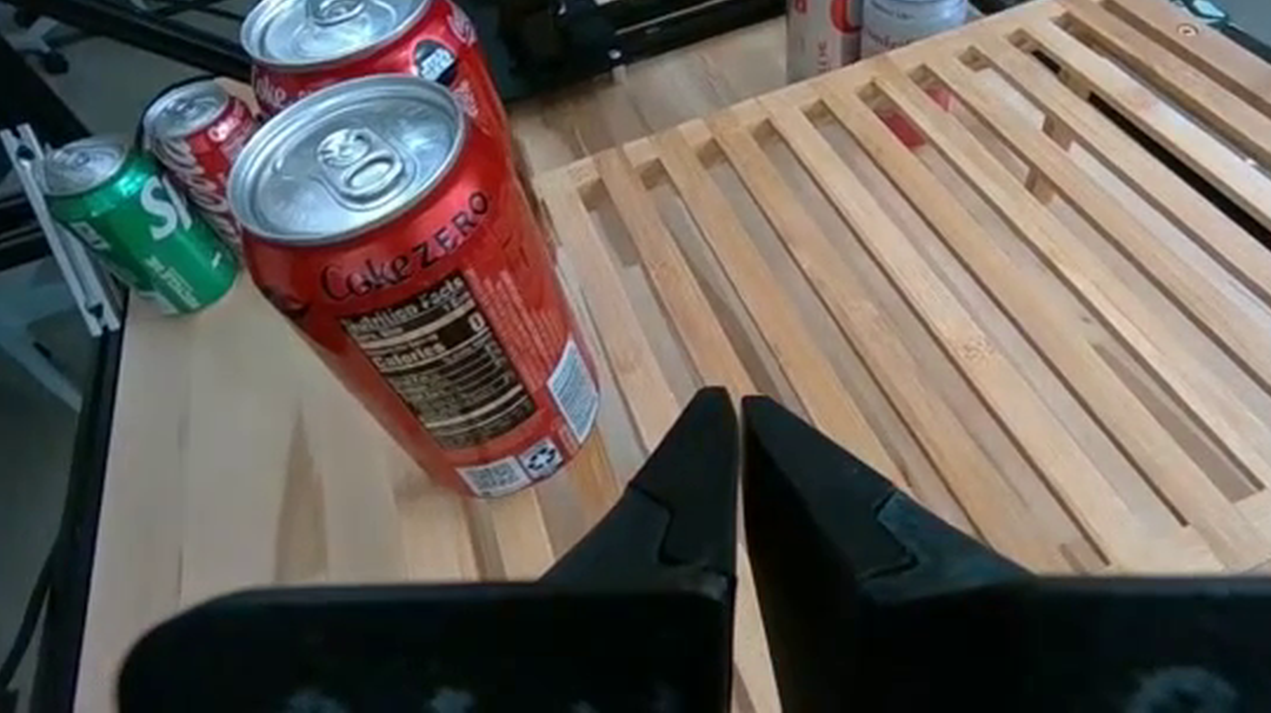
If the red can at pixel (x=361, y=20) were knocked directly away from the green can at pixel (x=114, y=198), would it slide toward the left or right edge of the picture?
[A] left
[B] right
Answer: B
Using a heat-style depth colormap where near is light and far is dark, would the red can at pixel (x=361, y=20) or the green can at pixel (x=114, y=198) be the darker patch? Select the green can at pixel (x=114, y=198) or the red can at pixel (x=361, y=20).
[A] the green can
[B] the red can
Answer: A
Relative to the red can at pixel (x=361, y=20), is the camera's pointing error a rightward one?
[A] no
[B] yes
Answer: B
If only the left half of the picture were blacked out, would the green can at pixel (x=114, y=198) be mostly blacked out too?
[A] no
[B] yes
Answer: B
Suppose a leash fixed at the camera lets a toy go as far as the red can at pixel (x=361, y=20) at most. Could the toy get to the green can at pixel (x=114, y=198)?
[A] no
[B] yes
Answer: A
